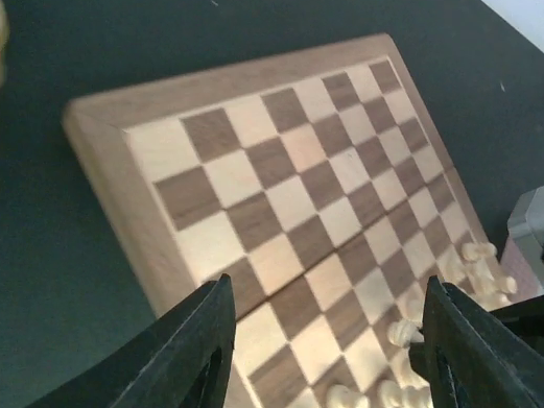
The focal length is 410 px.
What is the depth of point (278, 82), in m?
0.296
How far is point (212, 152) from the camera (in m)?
0.249
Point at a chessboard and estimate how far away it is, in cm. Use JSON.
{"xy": [296, 174], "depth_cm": 28.2}
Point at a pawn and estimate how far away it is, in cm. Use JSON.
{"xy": [402, 332], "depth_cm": 29.8}
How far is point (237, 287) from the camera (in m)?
0.234
